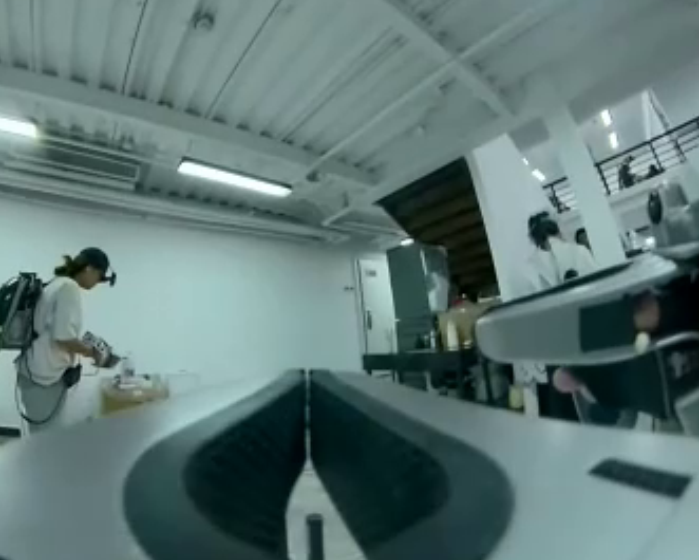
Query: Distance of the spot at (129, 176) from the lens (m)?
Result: Approximately 2.40m.
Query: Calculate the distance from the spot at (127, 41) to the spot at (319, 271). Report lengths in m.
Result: Approximately 3.79m.
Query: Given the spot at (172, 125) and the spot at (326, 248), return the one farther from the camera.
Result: The spot at (326, 248).
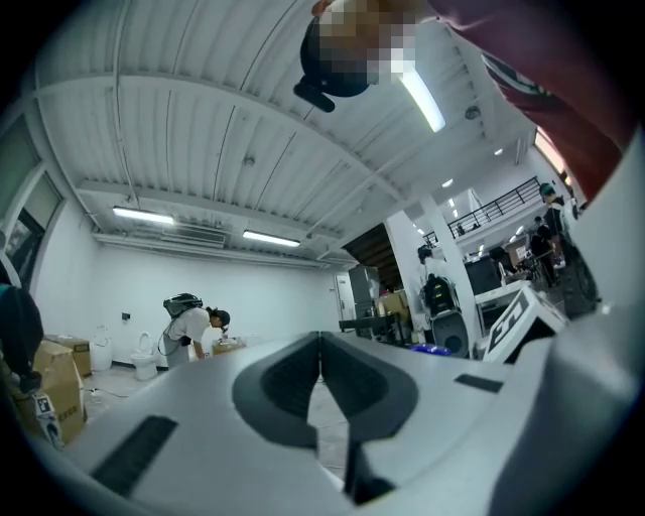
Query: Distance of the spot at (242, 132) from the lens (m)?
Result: Approximately 1.21m.
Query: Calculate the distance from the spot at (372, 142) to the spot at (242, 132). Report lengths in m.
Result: Approximately 1.58m.
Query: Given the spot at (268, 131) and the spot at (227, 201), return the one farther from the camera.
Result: The spot at (227, 201).
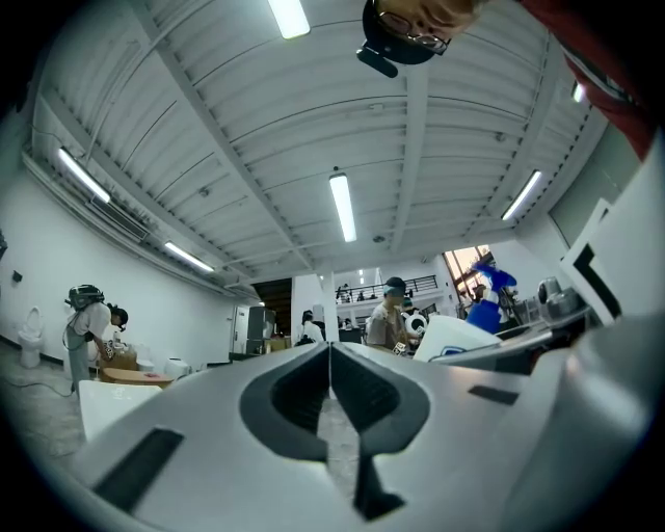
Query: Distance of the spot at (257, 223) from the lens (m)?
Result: Approximately 2.30m.
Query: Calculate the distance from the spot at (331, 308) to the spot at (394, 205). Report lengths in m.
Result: Approximately 2.21m.
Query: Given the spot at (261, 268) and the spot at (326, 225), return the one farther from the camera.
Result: The spot at (261, 268).
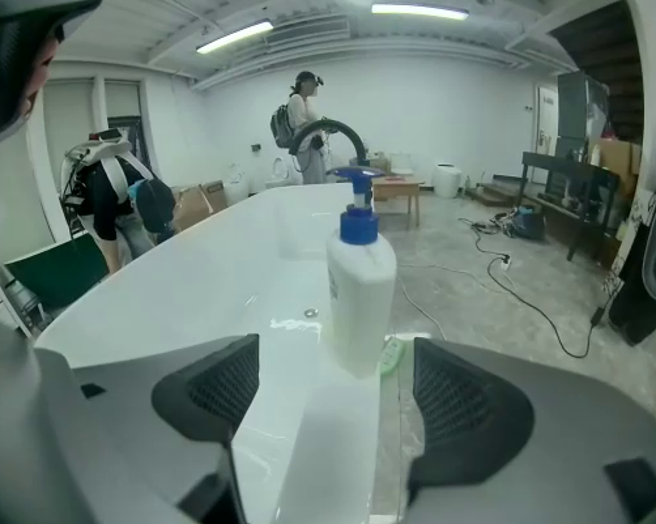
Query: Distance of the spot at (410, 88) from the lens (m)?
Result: Approximately 2.28m.
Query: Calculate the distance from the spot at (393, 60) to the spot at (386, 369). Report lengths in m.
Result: Approximately 3.94m.
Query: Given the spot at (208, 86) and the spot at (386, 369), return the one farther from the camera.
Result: The spot at (208, 86).
